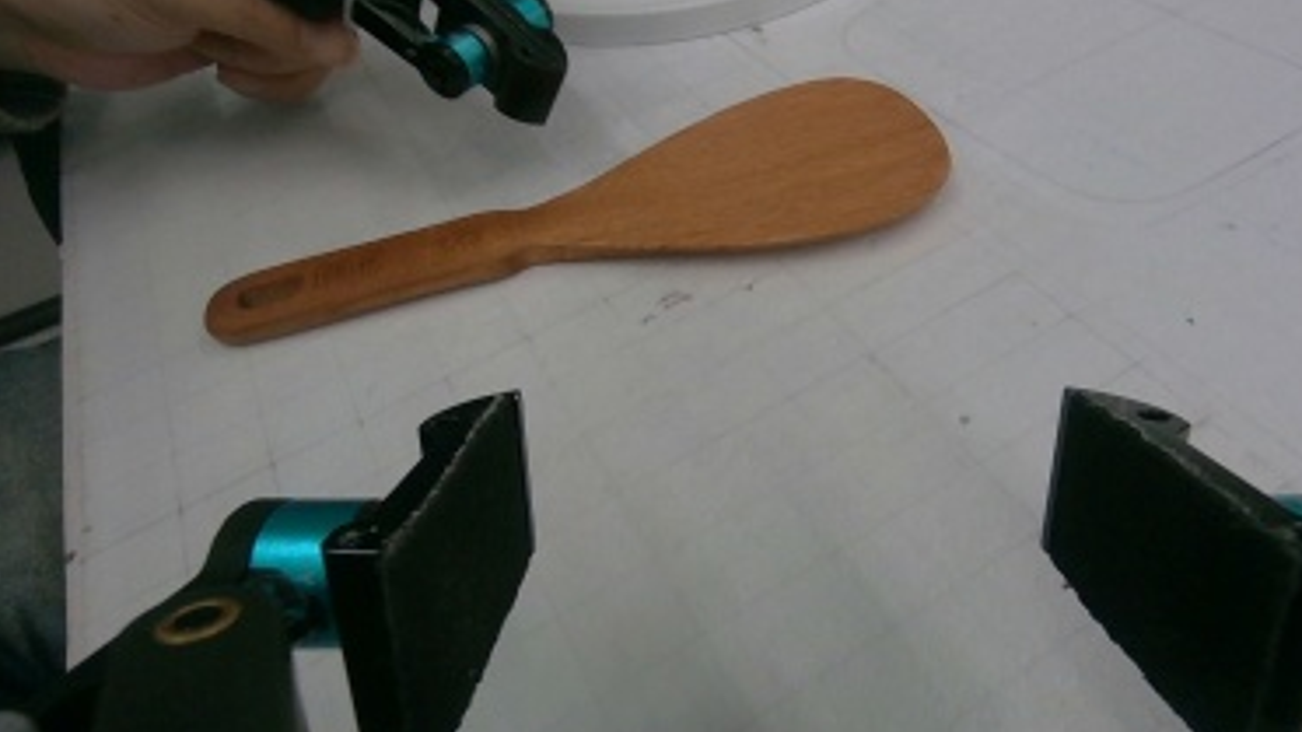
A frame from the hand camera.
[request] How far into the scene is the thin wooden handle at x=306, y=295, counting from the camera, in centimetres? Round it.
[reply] ~22cm.
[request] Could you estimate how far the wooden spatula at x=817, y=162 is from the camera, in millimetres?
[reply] ~227mm.
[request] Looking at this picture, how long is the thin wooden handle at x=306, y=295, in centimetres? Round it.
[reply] ~9cm.
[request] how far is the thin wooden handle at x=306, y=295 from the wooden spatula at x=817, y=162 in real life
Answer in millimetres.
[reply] ~154mm.
